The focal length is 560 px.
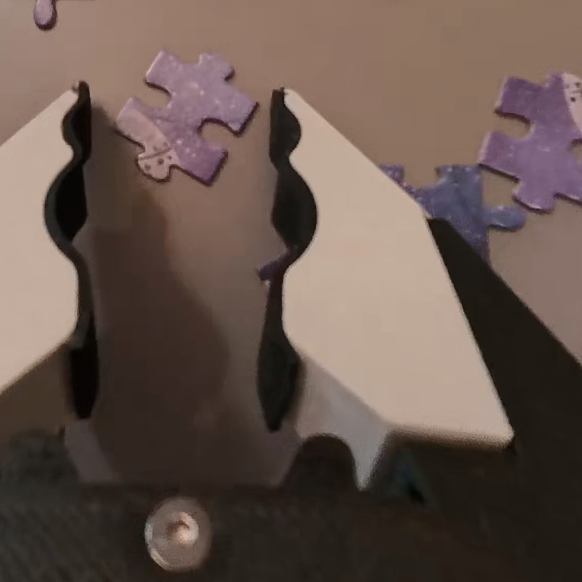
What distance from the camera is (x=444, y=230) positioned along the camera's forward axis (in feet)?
0.314

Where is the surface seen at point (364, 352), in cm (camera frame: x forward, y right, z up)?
(7.7, 0.8, -0.6)

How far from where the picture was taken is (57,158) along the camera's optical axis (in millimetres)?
95

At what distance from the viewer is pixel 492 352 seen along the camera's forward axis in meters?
0.080

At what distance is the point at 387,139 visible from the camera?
0.155m

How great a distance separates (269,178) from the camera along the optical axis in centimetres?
15.0

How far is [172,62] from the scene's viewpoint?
0.144 meters

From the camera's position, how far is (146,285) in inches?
5.76

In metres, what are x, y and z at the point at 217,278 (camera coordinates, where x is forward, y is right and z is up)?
(0.149, -0.019, 0.004)

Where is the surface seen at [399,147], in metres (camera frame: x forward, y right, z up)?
(0.156, 0.029, 0.040)

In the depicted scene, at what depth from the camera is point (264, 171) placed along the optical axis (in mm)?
150

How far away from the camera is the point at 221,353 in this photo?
5.90 inches
